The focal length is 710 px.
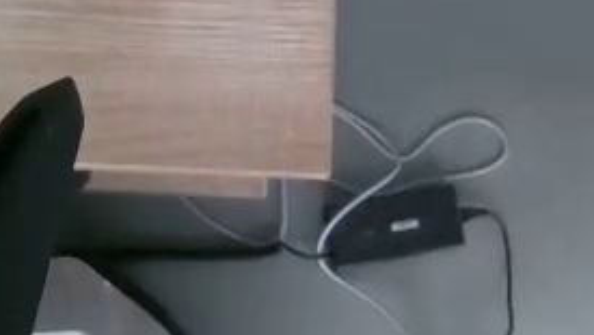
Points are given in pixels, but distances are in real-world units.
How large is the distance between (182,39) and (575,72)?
960 mm

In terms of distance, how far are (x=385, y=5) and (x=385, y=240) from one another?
399mm

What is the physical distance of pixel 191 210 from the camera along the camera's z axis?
1.097 meters

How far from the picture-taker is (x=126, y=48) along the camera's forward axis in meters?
0.373

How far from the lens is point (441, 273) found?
1.136 metres

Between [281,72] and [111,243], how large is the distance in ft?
2.555

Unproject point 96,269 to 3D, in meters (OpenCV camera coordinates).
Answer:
(-0.303, 0.152, 1.076)

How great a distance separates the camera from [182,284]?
3.650ft

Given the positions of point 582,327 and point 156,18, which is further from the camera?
point 582,327

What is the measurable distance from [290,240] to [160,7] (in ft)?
2.387

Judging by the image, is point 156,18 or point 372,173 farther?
point 372,173

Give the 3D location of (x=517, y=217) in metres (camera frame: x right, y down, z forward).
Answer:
(0.348, 0.078, 1.122)

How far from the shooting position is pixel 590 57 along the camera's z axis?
1177mm

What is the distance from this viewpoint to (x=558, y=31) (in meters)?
1.176

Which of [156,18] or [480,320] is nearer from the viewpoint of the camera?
[156,18]

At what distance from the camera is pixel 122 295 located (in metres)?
1.027

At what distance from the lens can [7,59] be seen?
36.6 cm

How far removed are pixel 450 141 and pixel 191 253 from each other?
1.421 ft

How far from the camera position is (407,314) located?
1.129 metres

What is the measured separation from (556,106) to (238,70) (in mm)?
909

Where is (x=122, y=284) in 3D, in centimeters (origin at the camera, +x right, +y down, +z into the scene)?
(-27.0, 17.9, 110.4)
